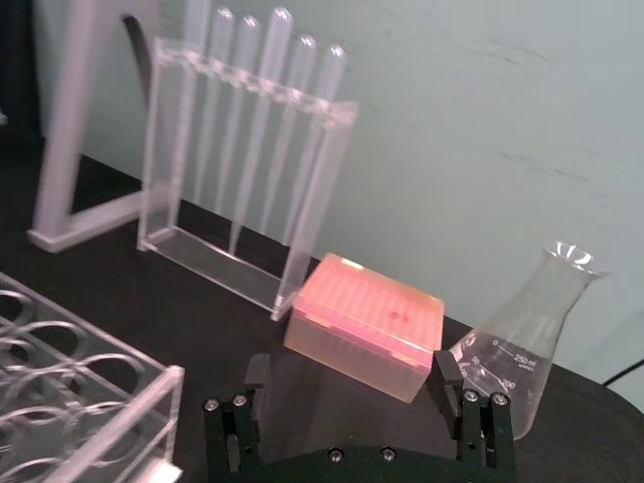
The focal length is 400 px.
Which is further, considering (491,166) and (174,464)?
(491,166)

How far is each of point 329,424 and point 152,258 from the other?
22.4 cm

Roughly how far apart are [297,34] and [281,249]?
40.4cm

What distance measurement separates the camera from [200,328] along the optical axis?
0.317 m

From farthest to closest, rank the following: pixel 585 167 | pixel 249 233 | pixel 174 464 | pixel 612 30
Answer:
pixel 585 167 > pixel 612 30 > pixel 249 233 > pixel 174 464

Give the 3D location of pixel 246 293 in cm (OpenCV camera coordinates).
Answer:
(-7.0, 4.8, 37.0)

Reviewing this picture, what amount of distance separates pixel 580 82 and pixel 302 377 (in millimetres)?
583

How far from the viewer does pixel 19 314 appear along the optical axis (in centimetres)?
27.9

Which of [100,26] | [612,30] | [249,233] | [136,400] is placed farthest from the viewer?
[612,30]

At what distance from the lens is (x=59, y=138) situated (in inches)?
12.58

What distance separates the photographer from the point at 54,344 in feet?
0.870

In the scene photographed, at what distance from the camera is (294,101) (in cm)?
28.8

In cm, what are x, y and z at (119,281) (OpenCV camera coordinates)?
(-17.3, 3.3, 33.7)

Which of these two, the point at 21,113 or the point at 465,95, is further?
the point at 21,113

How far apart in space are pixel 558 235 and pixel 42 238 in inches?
28.56

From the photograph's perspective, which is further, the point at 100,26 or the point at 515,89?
the point at 515,89

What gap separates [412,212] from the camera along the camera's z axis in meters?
0.732

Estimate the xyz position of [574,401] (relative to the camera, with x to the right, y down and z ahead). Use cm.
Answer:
(23.9, 15.1, 37.1)

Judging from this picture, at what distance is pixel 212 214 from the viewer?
0.474 meters

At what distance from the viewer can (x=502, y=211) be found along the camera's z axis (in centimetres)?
68.4

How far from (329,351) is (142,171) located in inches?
28.75

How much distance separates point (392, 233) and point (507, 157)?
0.237 meters

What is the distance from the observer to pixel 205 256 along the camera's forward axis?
15.67 inches
